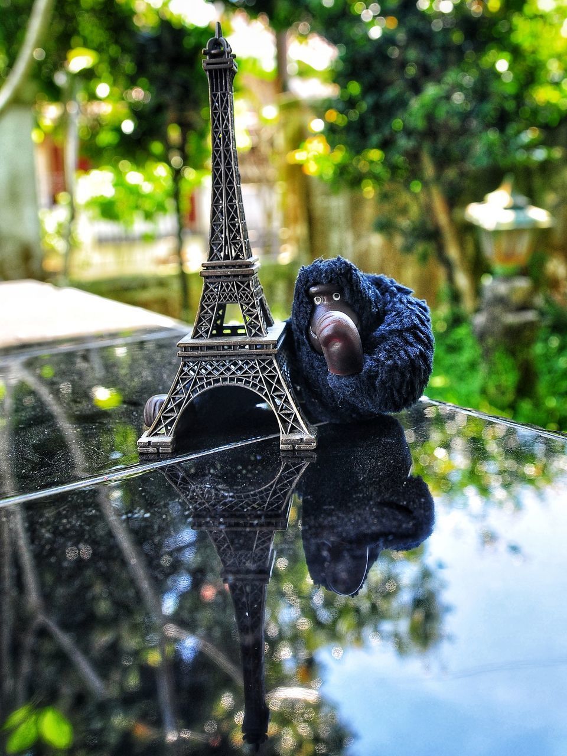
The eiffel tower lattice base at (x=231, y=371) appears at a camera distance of 0.38 m.
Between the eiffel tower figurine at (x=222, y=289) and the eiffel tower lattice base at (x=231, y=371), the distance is 0.03 m.
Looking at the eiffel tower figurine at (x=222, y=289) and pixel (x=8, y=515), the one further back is the eiffel tower figurine at (x=222, y=289).
